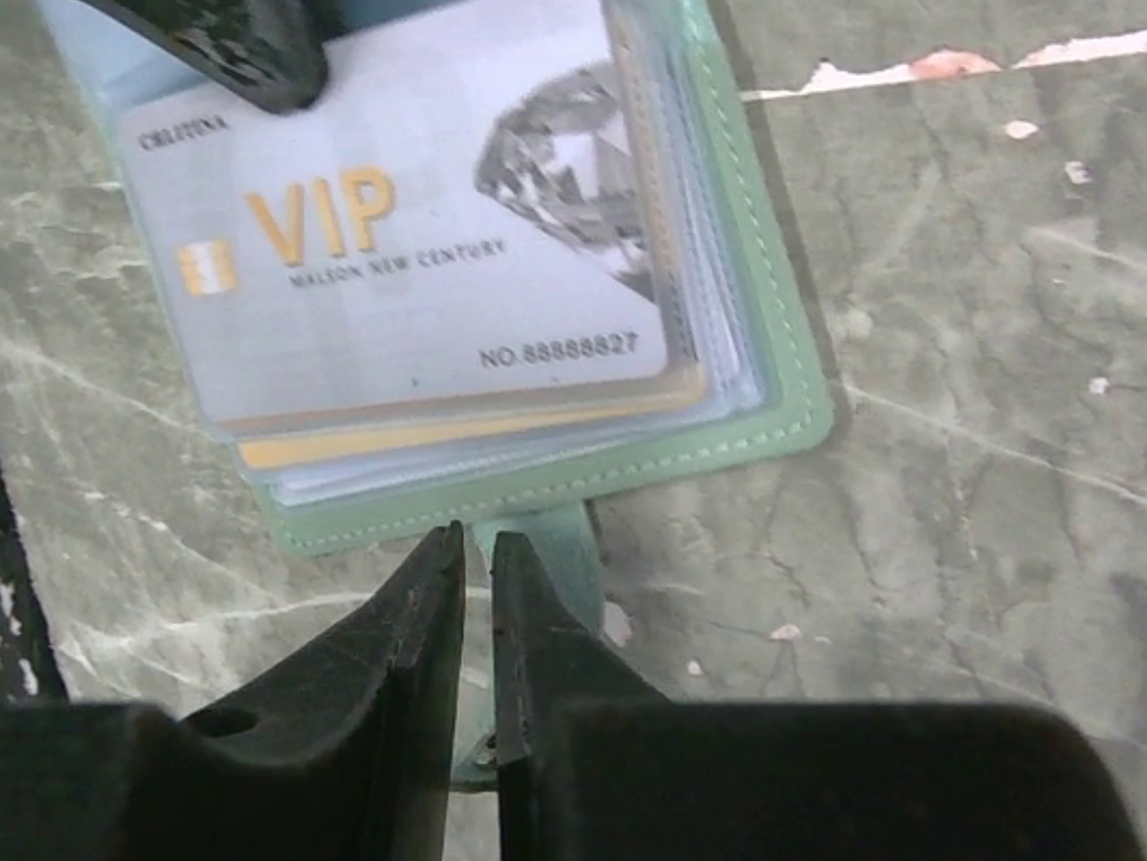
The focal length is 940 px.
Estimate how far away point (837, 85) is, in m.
0.125
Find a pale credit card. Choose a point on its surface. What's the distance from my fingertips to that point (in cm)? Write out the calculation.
Where the fingertips would meet: at (474, 551), depth: about 14.9 cm
Pale credit card: at (395, 234), depth: about 13.9 cm
Forward = object depth - fingertip depth = 13.9 - 14.9 = -1.0 cm
Right of the fingertips: about -1.1 cm
Down from the fingertips: about -4.8 cm
Straight-line distance = sqrt(forward^2 + right^2 + down^2) = sqrt((-1.0)^2 + (-1.1)^2 + (-4.8)^2) = 5.0 cm
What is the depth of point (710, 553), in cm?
15.3
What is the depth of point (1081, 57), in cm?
11.5
